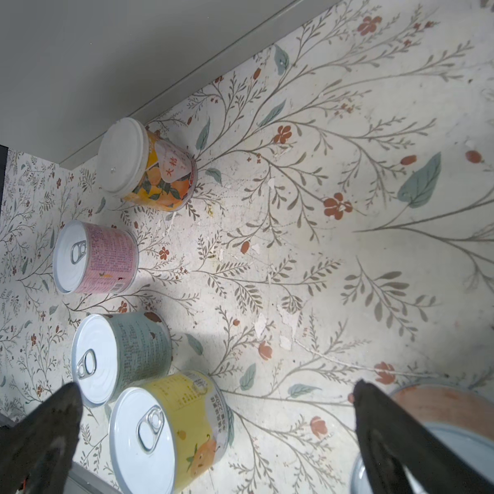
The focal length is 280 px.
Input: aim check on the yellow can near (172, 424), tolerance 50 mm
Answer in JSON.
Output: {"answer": false}
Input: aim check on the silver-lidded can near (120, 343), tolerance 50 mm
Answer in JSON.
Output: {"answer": false}
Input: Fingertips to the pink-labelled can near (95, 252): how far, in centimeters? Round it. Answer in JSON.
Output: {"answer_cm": 23}
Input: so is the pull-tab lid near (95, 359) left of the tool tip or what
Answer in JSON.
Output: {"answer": true}
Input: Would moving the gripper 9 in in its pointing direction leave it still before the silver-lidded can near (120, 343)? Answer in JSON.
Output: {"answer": false}
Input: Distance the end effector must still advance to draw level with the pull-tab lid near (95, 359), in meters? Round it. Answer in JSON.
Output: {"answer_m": 0.12}
